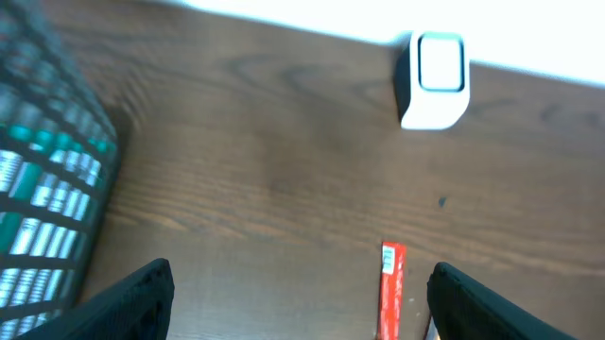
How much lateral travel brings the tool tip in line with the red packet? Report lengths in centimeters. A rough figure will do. 12 cm to the right or so.
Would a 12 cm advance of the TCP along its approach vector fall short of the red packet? Yes
